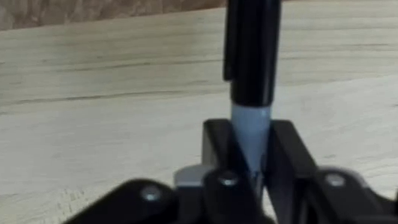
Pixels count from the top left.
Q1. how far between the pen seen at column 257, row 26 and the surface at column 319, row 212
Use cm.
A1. Best guess: 5.3 centimetres.

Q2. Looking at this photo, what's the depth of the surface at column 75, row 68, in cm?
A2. Approximately 27.2 centimetres.

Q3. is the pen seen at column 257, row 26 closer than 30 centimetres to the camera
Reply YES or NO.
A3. YES

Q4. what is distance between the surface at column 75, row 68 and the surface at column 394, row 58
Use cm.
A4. Close to 16.1 centimetres.

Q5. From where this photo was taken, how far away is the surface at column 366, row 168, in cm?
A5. It's about 29.5 centimetres away.

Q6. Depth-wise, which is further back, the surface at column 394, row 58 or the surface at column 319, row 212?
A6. The surface at column 394, row 58 lies farther out.

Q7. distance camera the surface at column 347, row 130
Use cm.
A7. I'd estimate 29.1 centimetres.

